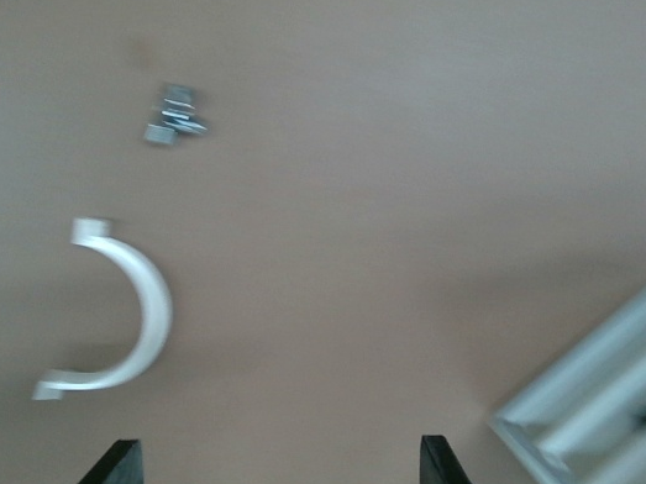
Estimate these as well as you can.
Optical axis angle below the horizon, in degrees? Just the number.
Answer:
77
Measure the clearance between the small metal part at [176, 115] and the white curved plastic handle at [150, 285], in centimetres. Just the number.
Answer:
9.0
